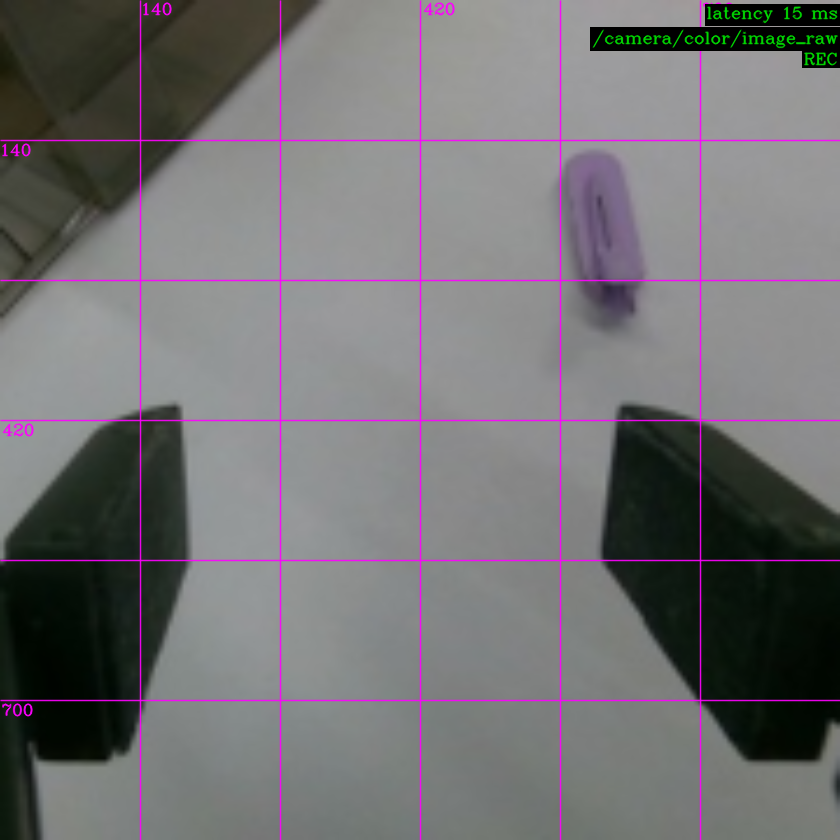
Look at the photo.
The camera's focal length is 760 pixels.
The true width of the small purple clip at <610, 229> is 1.6 centimetres.
